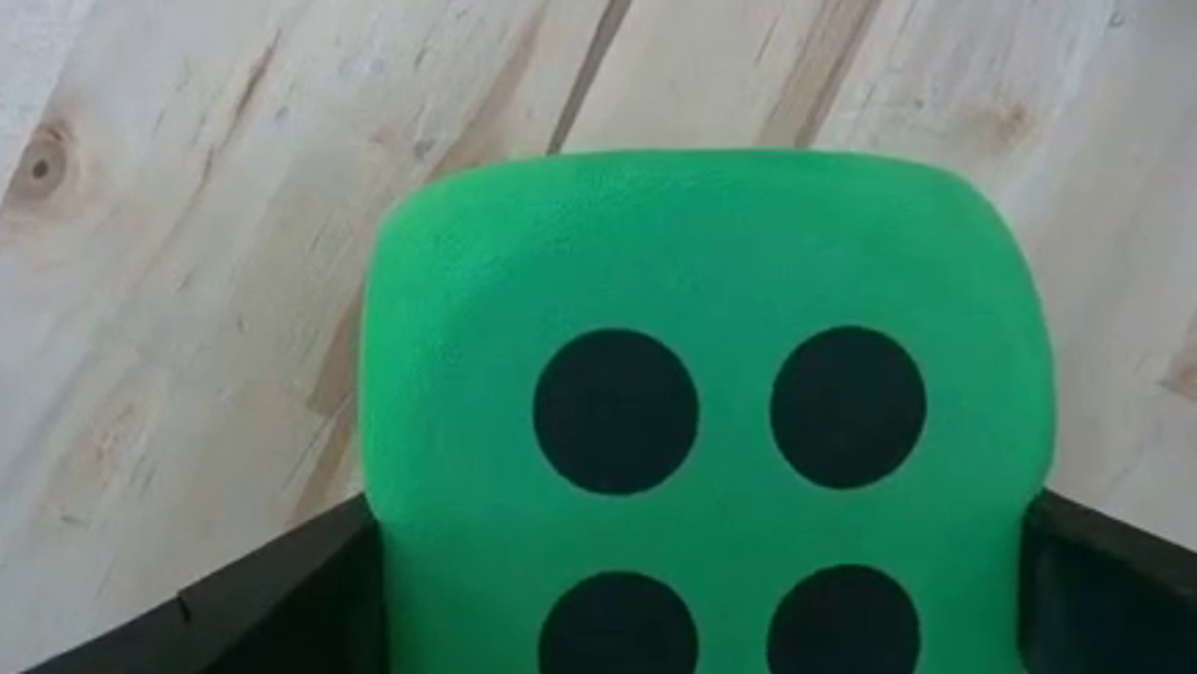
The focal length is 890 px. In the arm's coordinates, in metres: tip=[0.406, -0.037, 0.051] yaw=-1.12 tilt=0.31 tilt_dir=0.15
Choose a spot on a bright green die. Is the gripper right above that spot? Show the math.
Bright green die: at (700, 546)
Going straight down, the gripper lands at: (709, 517)
Gap right in the image ~ -0.004 m
Gap up in the image ~ 0.001 m
Image right, in the arm's axes = (cos(yaw), sin(yaw)) = (cos(-1.12), sin(-1.12)) = (0.436, -0.900)
Image up, in the arm's axes = (-sin(yaw), cos(yaw)) = (0.900, 0.436)
Move = gap right * image right + gap up * image up = -0.004 * (0.436, -0.900) + 0.001 * (0.900, 0.436) = (-0.001, 0.004) m
New position = tip + move = (0.406, -0.037) + (-0.001, 0.004) = (0.405, -0.033) m
Distance to move = sqrt((-0.001)**2 + 0.004**2) = 0.004 m
Lined up (within 0.02 m)? 0.004 < 0.02, so yes
